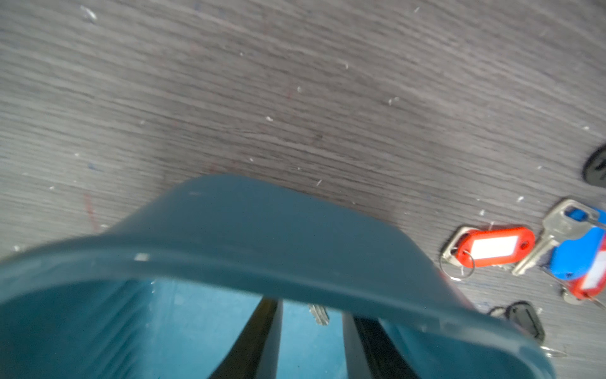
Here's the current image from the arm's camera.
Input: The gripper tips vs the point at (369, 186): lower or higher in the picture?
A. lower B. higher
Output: A
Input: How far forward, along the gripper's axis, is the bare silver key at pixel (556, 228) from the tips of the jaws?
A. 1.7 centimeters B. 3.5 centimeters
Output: B
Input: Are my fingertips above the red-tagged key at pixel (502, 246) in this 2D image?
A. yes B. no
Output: B
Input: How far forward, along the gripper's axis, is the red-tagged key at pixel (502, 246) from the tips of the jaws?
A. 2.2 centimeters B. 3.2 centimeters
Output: B
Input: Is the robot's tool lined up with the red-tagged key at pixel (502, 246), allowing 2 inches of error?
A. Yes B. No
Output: B
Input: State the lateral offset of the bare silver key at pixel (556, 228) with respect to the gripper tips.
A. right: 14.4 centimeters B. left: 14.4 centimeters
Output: A
